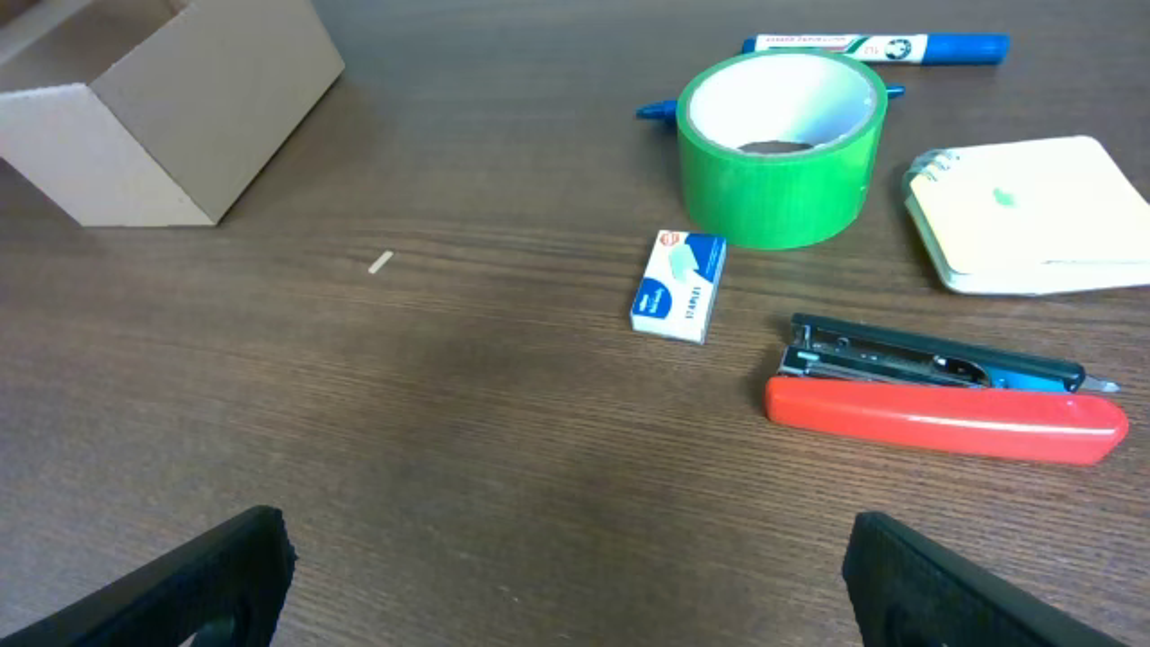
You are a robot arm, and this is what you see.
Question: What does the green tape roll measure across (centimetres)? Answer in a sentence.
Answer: In reality, the green tape roll is 8 centimetres wide.

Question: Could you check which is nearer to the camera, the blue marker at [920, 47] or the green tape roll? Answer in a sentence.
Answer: In the comparison between the blue marker at [920, 47] and the green tape roll, the closer to the camera is the green tape roll.

